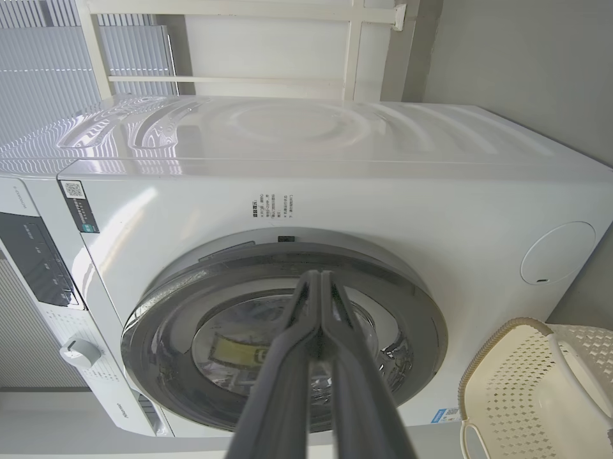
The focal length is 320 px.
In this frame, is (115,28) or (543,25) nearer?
(543,25)

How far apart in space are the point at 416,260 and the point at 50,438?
5.445 ft

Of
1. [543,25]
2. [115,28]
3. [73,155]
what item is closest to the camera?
[73,155]

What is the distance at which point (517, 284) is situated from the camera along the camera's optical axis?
446 millimetres

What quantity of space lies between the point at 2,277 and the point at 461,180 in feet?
4.888

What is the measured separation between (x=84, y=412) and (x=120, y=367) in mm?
1251

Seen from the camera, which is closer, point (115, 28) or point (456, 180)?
point (456, 180)

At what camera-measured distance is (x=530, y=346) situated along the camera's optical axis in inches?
19.34

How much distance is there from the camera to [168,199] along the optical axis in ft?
1.098

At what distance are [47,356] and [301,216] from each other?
156.4 centimetres

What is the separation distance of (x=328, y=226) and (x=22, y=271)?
1.233 ft

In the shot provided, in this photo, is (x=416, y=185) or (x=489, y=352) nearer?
(x=416, y=185)

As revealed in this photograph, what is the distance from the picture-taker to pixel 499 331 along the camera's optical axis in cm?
47.3

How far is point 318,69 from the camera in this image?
3.444 feet

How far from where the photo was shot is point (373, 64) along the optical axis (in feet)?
3.529

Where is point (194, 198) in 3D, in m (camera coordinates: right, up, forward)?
(-0.121, 0.033, 0.337)

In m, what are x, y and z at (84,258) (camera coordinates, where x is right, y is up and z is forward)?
(-0.257, -0.034, 0.357)

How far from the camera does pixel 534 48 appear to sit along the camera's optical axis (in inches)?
20.73

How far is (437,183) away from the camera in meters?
0.344

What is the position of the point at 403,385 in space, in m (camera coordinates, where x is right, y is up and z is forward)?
(0.154, -0.247, 0.485)

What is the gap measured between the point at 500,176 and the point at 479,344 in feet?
1.066

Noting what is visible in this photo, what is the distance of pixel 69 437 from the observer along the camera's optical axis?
1230mm

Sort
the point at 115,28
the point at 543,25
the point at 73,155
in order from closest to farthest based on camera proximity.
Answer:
1. the point at 73,155
2. the point at 543,25
3. the point at 115,28
